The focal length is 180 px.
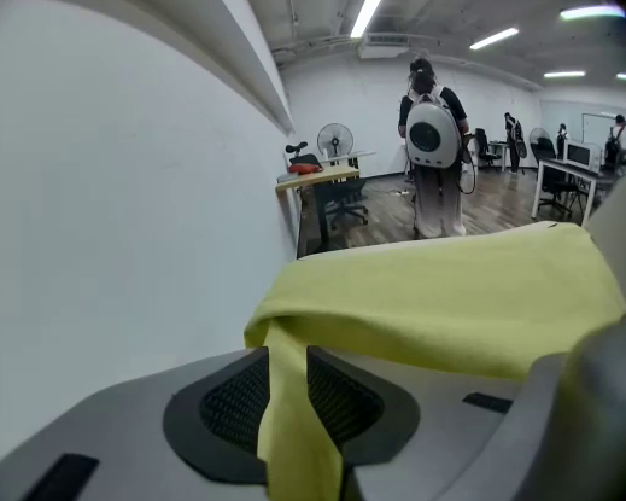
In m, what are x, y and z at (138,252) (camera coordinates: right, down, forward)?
(-0.267, 0.001, 0.205)

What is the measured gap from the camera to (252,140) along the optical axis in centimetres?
91.2

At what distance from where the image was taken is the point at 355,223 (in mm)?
2229

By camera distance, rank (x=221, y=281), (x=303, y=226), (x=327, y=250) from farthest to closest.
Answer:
(x=303, y=226)
(x=327, y=250)
(x=221, y=281)

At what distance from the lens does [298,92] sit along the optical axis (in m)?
3.425

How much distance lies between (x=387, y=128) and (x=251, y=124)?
415.6cm

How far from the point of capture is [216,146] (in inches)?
19.68

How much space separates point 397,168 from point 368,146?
90.5cm

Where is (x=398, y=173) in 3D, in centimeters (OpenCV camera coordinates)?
(216.6, -192.5, 424.4)

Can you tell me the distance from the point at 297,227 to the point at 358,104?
3672 millimetres

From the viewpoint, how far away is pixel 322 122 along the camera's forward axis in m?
3.738

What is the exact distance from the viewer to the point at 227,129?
23.42 inches

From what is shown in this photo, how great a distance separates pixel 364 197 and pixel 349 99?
254.7 centimetres

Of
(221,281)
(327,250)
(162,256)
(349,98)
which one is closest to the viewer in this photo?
(162,256)

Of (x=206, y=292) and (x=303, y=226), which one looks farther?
(x=303, y=226)

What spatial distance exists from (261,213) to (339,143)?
3692 millimetres

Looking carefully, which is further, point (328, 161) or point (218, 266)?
point (328, 161)

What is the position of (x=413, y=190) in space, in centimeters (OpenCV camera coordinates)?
(180.0, -107.6, 302.9)

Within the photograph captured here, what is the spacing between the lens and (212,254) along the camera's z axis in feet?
1.366

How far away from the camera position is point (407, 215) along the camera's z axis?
2.175 metres

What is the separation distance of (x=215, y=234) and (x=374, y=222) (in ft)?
6.616

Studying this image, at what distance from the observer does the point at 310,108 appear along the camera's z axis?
358.8 cm
